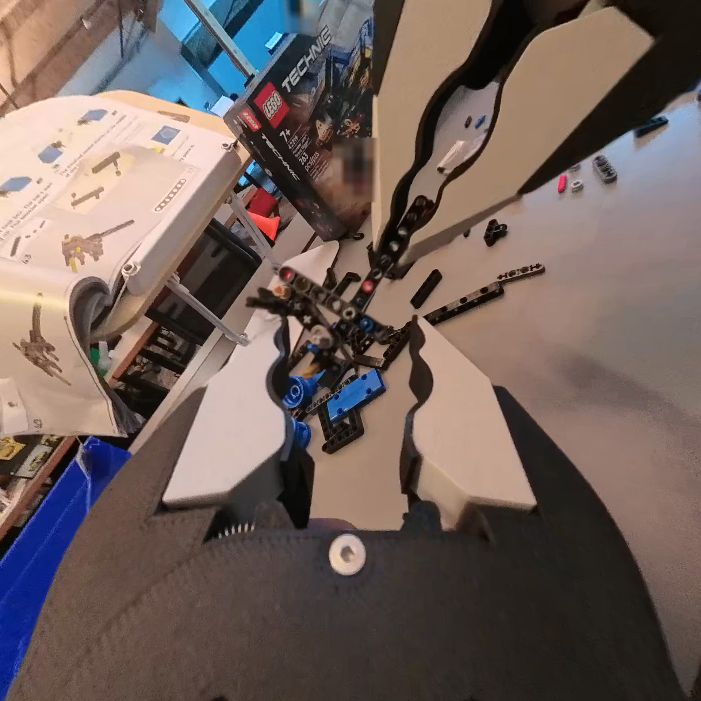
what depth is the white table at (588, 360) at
162 millimeters.
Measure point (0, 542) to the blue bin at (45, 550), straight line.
2015 millimeters.
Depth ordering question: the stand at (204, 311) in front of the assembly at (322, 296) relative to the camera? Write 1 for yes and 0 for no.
0
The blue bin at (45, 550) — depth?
360 millimeters.
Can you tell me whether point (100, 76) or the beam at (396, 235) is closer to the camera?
The beam at (396, 235).
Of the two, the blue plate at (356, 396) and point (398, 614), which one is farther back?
The blue plate at (356, 396).
